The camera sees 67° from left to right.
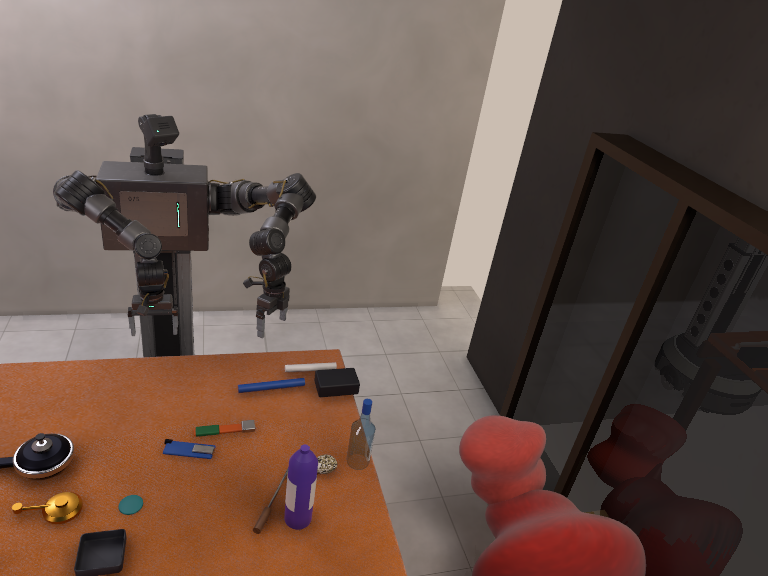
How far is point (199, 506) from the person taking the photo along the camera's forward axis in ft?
5.066

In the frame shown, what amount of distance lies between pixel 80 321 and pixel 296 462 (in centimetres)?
241.2

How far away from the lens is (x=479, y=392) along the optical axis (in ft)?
10.680

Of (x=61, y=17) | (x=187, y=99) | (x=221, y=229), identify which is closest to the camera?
(x=61, y=17)

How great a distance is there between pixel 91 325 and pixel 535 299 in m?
2.413

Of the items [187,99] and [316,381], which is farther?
[187,99]

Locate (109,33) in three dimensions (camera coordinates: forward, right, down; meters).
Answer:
(2.647, -1.241, -1.151)

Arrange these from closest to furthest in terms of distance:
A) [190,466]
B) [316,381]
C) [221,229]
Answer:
[190,466] → [316,381] → [221,229]

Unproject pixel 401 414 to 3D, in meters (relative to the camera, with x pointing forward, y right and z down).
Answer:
(3.018, 0.090, 0.652)

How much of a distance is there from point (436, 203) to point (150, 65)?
170.5cm

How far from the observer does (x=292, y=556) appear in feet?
4.791

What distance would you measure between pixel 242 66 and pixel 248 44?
10.7cm

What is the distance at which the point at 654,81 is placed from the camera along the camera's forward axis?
6.573 ft

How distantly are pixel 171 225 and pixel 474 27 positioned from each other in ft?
6.306

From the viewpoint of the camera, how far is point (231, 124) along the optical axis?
299.3 centimetres

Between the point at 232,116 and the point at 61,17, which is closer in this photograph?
the point at 61,17

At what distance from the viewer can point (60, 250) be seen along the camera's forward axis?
3.123 m

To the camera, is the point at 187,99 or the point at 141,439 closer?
the point at 141,439

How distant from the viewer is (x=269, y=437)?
70.15 inches

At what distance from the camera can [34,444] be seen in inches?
60.90

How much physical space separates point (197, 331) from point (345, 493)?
199.9 centimetres

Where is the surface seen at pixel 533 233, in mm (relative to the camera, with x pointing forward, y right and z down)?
(2768, 707, -258)

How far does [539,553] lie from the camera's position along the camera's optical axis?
5.926ft
